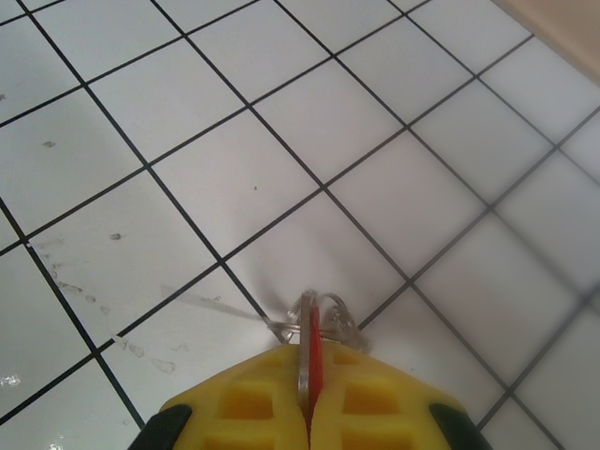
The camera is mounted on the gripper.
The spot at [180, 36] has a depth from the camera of 34.3 cm.
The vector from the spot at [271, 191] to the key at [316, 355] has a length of 22.7 cm.
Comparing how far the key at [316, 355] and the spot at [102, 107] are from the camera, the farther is the spot at [102, 107].
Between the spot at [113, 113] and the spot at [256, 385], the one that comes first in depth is the spot at [256, 385].
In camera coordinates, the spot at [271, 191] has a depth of 29.5 cm.
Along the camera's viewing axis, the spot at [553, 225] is 30.7 cm out.
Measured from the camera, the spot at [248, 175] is 29.8 cm away.
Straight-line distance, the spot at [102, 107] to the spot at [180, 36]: 10.1 cm.
